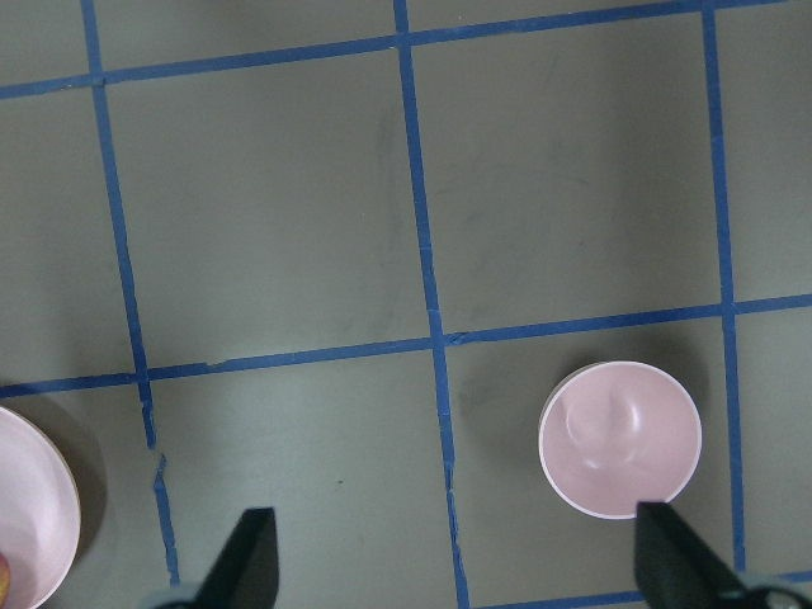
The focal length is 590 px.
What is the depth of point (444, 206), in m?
0.465
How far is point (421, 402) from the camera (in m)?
0.483
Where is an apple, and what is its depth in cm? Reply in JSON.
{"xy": [4, 563], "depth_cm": 48.4}
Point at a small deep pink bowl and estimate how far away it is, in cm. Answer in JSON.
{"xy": [618, 428], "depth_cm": 47.9}
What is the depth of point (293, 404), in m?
0.484
